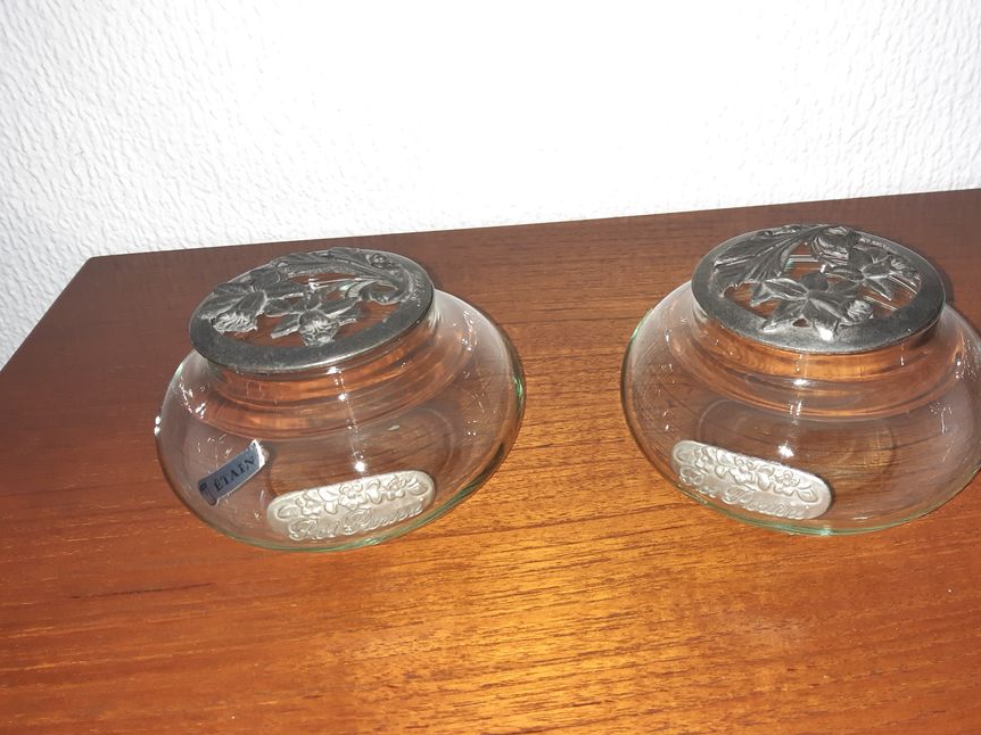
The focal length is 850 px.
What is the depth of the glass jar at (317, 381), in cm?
26.1
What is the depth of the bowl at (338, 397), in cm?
26.1
